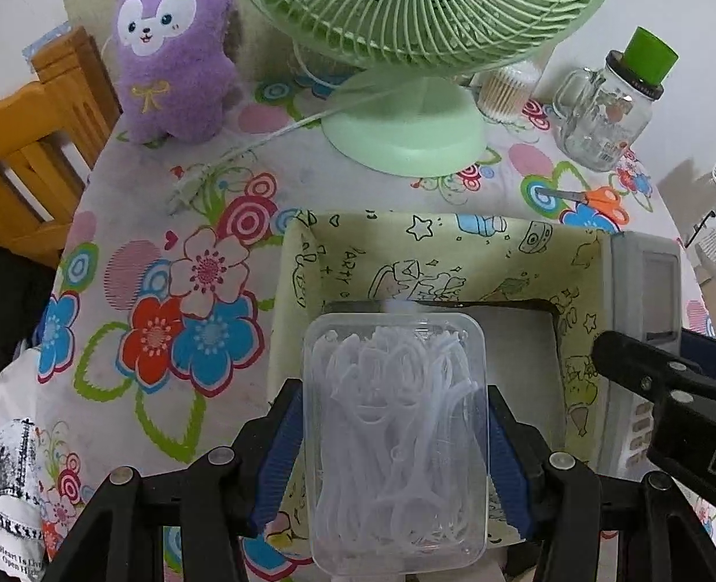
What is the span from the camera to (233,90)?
1.190 ft

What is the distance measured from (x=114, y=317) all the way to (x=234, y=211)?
0.448 feet

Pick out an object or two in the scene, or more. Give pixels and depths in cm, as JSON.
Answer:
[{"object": "purple plush", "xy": [171, 37], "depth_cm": 22.3}, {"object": "green desk fan", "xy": [420, 8], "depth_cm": 13.9}, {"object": "pale green cartoon-print storage box", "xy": [442, 245], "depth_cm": 18.1}]

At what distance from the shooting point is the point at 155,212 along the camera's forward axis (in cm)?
28.4

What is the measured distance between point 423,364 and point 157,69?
33.1cm

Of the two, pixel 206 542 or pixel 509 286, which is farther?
pixel 509 286

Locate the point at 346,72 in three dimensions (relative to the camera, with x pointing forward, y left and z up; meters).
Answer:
(0.370, 0.019, 0.263)

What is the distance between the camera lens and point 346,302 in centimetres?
23.9

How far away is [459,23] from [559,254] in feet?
0.475

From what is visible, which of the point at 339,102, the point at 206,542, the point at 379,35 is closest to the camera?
the point at 206,542

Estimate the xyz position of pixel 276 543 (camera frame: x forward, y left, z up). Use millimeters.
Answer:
(108, 33, -95)

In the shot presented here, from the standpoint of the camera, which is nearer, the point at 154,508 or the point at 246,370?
the point at 154,508

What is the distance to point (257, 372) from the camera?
232 millimetres

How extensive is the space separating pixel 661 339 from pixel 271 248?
0.262 metres

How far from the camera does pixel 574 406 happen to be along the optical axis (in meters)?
0.200

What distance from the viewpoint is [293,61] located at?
355 mm

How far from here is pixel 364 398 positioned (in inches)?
4.26

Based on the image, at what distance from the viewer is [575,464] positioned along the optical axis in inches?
2.55
